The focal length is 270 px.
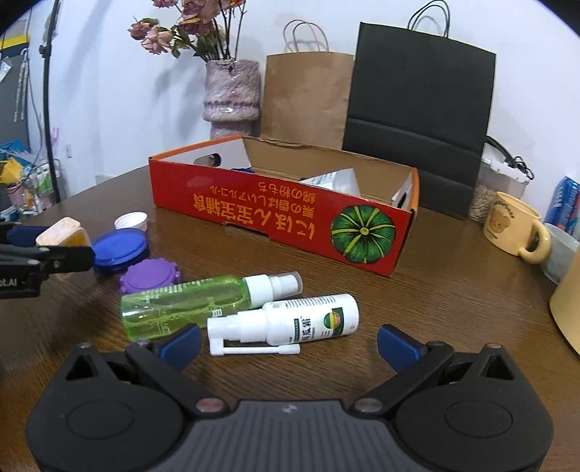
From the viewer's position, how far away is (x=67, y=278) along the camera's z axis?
0.20m

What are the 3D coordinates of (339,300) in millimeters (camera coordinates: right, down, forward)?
(32, 25, 174)

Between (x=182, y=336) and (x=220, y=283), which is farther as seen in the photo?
(x=220, y=283)

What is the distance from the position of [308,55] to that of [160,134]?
0.57 meters

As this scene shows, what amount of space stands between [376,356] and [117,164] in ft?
3.92

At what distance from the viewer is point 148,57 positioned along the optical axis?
0.62 metres

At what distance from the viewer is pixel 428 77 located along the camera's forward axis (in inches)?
12.98

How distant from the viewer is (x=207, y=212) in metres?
0.31

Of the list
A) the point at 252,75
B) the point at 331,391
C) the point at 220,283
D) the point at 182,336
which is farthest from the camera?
the point at 252,75

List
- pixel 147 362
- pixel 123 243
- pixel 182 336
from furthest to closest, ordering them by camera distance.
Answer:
pixel 123 243, pixel 182 336, pixel 147 362

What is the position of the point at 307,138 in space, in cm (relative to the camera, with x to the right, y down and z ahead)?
(3.3, -25.5, 51.2)

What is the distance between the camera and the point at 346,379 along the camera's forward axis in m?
0.15

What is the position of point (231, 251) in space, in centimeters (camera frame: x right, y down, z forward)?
(-6.0, -1.1, 26.5)

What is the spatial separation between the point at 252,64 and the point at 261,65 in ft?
0.27

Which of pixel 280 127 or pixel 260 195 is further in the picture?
pixel 280 127

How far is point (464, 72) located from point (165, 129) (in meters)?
0.84

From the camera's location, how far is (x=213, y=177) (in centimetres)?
27.3

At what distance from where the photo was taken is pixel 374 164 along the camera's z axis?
1.329 feet

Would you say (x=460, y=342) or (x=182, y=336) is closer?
(x=182, y=336)

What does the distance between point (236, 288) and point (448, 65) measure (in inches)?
18.62

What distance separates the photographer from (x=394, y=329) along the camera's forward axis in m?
0.12

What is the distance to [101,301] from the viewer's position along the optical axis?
18.5 cm

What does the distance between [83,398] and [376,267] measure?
0.24m
